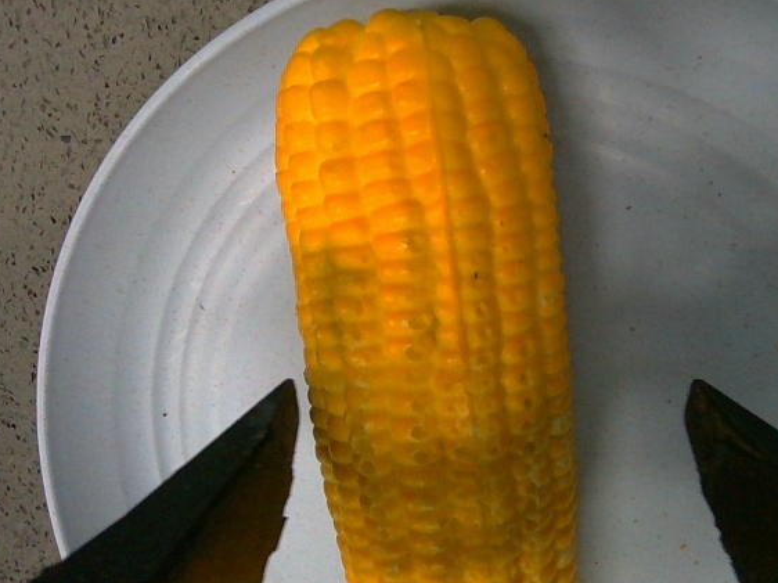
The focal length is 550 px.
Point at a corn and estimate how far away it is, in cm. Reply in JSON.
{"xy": [415, 153], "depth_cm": 8.2}
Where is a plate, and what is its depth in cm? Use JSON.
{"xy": [710, 90], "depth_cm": 10.1}
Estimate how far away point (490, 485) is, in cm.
9.0
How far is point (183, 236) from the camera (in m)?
0.133
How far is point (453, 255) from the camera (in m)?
0.083
